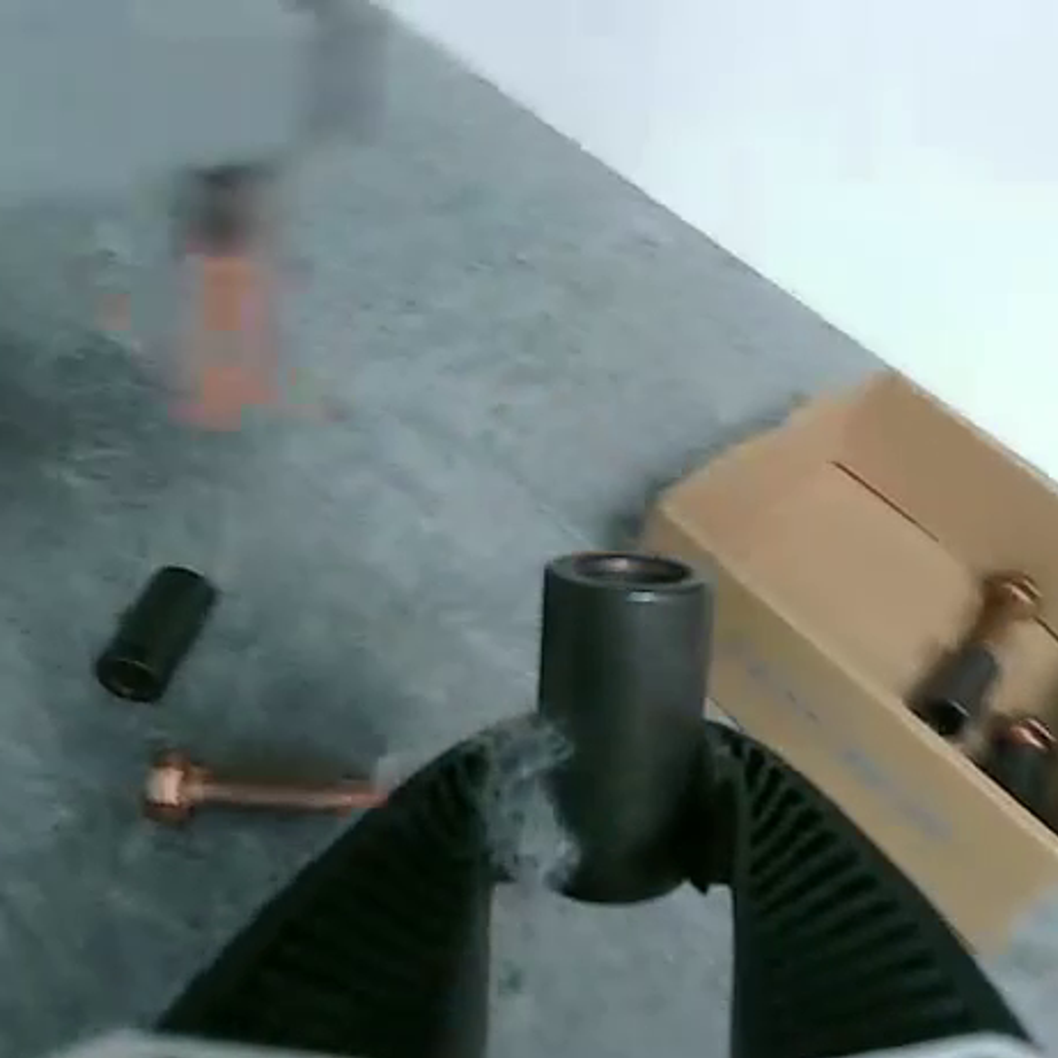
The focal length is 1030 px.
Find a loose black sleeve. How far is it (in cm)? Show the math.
Location: (154, 632)
Opposite edges: (118, 695), (192, 571)
Size in pixels = √((192 - 118)² + (695 - 571)²) = 144 px
Real size ≈ 3.9 cm
Distance from the camera = focal length × real size / size in pixels = 1030 × 3.9 / 144 = 27.9 cm
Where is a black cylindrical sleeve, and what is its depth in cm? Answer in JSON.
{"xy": [627, 714], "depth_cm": 10.4}
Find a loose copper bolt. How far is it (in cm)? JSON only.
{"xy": [258, 795], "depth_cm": 25.6}
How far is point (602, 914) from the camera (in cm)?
27.3
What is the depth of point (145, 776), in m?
0.253
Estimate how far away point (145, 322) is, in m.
0.353
